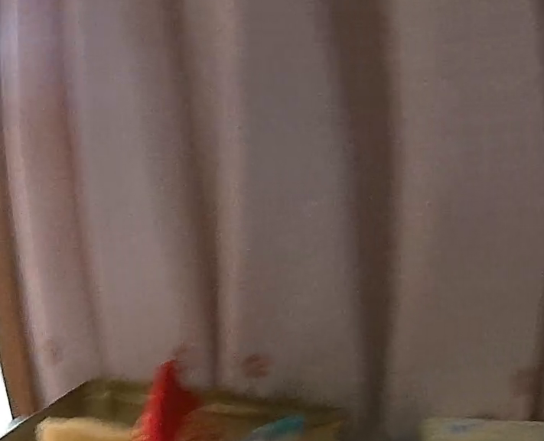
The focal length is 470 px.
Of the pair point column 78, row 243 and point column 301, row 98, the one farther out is point column 78, row 243.
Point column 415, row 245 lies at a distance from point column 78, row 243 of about 0.220 m.
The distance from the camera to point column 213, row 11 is 0.285 m.
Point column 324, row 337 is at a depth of 0.285 m.
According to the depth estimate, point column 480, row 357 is 0.261 m from the camera.
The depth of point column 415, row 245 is 0.264 m.
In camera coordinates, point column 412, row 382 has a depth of 0.276 m.
